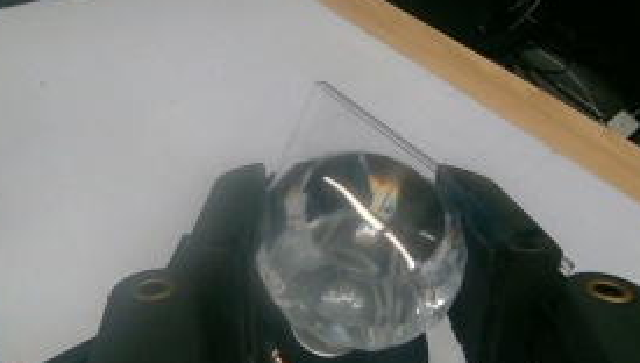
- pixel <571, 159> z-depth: 14.7 inches
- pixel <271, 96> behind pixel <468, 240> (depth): 11.8 inches
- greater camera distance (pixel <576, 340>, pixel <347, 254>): pixel <347, 254>
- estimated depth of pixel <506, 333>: 3.1 inches
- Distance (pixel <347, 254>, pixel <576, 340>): 1.4 inches
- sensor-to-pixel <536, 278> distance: 3.0 inches
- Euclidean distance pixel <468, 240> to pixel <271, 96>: 12.4 inches
